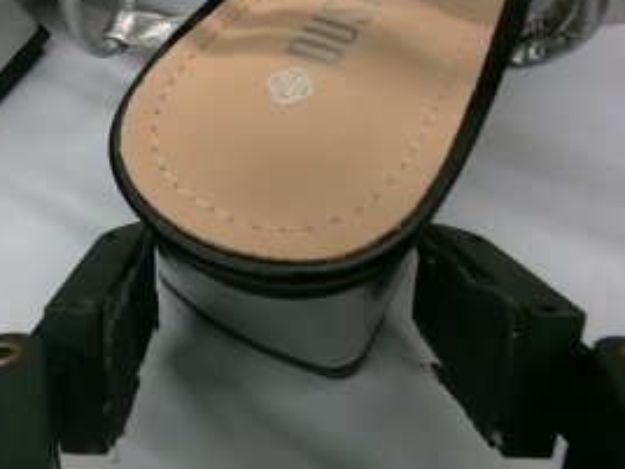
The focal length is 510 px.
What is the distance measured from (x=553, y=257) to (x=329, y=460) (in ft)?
0.233

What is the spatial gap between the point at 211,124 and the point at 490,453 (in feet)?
0.273

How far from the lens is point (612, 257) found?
0.129 metres

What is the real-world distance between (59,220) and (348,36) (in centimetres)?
8.3

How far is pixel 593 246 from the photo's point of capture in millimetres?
130

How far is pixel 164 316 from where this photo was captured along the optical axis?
0.363 feet

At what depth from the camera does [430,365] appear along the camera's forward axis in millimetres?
112

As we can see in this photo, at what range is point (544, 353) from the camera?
66mm

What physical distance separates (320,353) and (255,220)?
3.3 centimetres

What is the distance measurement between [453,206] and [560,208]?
0.026 m

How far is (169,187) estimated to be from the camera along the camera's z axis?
2.98 inches

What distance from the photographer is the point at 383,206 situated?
0.075 meters

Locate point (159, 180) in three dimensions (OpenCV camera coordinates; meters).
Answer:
(-0.024, -0.008, 0.076)

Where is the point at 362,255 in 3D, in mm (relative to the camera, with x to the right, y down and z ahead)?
(7, 3, 72)

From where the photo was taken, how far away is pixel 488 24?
0.308 ft

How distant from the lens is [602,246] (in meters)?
0.131

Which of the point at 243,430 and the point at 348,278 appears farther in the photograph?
the point at 243,430

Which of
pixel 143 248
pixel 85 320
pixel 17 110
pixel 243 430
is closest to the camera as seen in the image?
pixel 85 320

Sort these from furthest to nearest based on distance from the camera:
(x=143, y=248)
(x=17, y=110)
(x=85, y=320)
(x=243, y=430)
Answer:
1. (x=17, y=110)
2. (x=243, y=430)
3. (x=143, y=248)
4. (x=85, y=320)

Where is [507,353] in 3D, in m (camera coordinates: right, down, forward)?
(0.024, 0.015, 0.067)

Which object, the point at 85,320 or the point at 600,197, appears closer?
the point at 85,320
